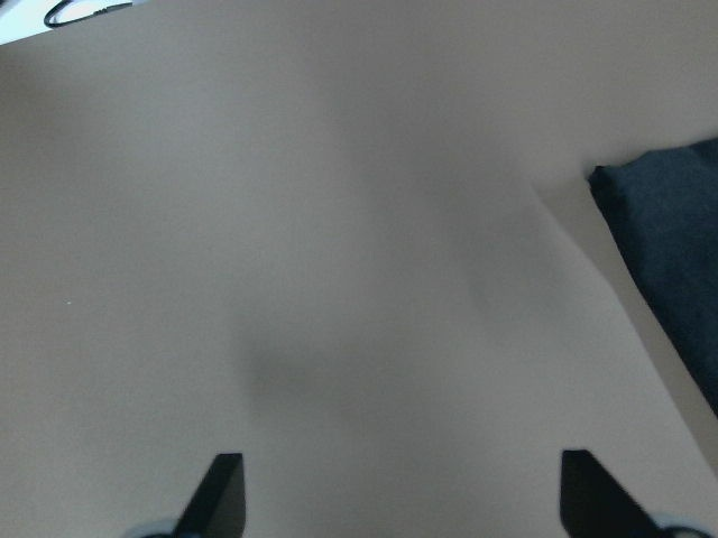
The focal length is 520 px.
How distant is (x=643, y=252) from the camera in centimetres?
27.1

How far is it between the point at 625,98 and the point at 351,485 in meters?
0.26

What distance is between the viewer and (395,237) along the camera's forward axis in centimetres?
26.8

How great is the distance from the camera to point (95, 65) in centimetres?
28.6

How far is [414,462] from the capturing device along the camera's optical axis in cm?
23.2

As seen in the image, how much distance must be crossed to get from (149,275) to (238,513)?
6.32 inches

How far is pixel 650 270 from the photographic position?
10.58 inches

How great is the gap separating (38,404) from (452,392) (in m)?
0.19

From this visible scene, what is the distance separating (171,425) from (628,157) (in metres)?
0.28

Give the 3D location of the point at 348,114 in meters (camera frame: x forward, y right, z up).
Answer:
(0.289, -0.006, 0.087)

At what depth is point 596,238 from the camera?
0.28 meters

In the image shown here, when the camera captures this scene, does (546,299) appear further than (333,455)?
Yes

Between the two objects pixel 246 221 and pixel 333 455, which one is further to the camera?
pixel 246 221

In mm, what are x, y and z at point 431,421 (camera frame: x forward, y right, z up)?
(239, 33, -69)

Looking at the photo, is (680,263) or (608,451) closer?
(608,451)

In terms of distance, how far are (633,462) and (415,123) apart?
0.20m

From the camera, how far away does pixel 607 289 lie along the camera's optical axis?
0.875 ft

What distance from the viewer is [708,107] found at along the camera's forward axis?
308 millimetres

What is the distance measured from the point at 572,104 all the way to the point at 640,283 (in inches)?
4.32

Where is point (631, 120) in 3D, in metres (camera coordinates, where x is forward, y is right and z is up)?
(0.301, 0.157, 0.088)

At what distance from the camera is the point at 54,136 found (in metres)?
0.27
